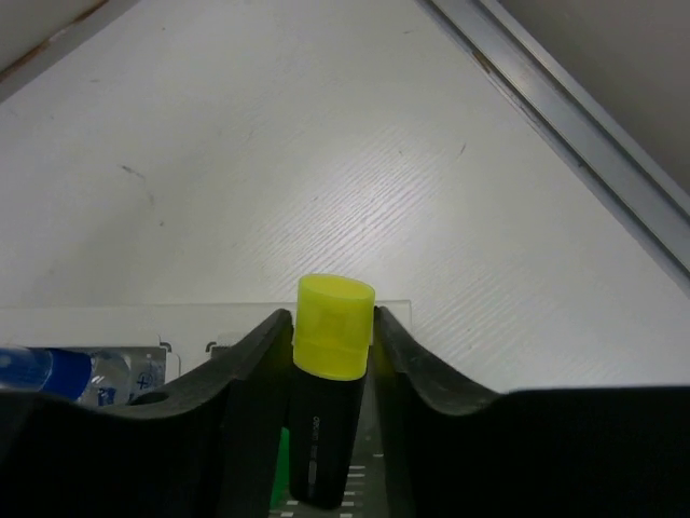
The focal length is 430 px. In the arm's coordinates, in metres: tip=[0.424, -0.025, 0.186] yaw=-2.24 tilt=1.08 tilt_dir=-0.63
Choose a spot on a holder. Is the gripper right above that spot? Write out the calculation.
Holder: at (130, 325)
Where the gripper would land: (332, 317)
Error right in the picture ≈ -0.089 m
Error up in the picture ≈ 0.000 m
Picture right, in the arm's axes = (cos(yaw), sin(yaw)) = (cos(-2.24), sin(-2.24)) = (-0.620, -0.784)
Picture up, in the arm's axes = (-sin(yaw), cos(yaw)) = (0.784, -0.620)
Move = error right · picture right + error up · picture up = -0.089 · (-0.620, -0.784) + 0.000 · (0.784, -0.620) = (0.055, 0.070) m
New position = tip + move = (0.424, -0.025) + (0.055, 0.070) = (0.479, 0.045) m
Length of the move = √(0.055² + 0.070²) = 0.089 m
Lined up (within 0.02 m)? 0.089 ≥ 0.02, so no
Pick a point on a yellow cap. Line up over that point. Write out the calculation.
Yellow cap: at (332, 357)
Where the gripper would land: (332, 317)
Error right in the picture ≈ 0.002 m
Error up in the picture ≈ -0.014 m
Picture right, in the arm's axes = (cos(yaw), sin(yaw)) = (cos(-2.24), sin(-2.24)) = (-0.620, -0.784)
Picture up, in the arm's axes = (-sin(yaw), cos(yaw)) = (0.784, -0.620)
Move = error right · picture right + error up · picture up = 0.002 · (-0.620, -0.784) + (-0.014) · (0.784, -0.620) = (-0.012, 0.007) m
New position = tip + move = (0.424, -0.025) + (-0.012, 0.007) = (0.412, -0.018) m
Length of the move = √((-0.012)² + 0.007²) = 0.014 m
Lined up to begin with (within 0.02 m)? 0.014 < 0.02, so yes
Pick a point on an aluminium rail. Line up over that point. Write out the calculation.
Aluminium rail: at (561, 108)
Where the gripper would land: (332, 317)
Error right in the picture ≈ 0.158 m
Error up in the picture ≈ 0.167 m
Picture right, in the arm's axes = (cos(yaw), sin(yaw)) = (cos(-2.24), sin(-2.24)) = (-0.620, -0.784)
Picture up, in the arm's axes = (-sin(yaw), cos(yaw)) = (0.784, -0.620)
Move = error right · picture right + error up · picture up = 0.158 · (-0.620, -0.784) + 0.167 · (0.784, -0.620) = (0.033, -0.227) m
New position = tip + move = (0.424, -0.025) + (0.033, -0.227) = (0.457, -0.252) m
Length of the move = √(0.033² + (-0.227)²) = 0.229 m
Lined up to begin with (within 0.02 m)? 0.229 ≥ 0.02, so no
